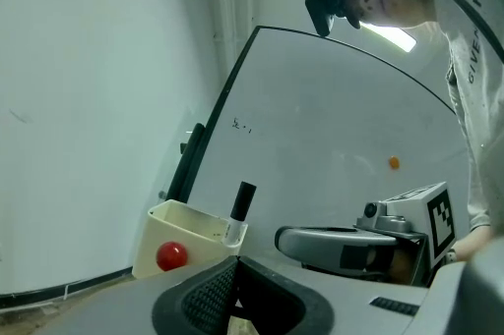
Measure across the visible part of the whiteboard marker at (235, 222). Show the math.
True span ≈ 7.0 cm
Edge pixels: (228, 244), (248, 184)
Span in pixels = √((248 − 228)² + (244 − 184)²) = 63 px
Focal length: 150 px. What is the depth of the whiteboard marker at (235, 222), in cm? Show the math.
Depth = focal length × true span ÷ span in pixels = 150 × 7.0 ÷ 63 = 16.7 cm
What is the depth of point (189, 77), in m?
1.65
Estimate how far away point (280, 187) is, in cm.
27.1
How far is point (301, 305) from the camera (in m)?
0.05
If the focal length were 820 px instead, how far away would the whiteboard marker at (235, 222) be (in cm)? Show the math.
Depth = focal length × true span ÷ span in pixels = 820 × 7.0 ÷ 63 = 91.1 cm
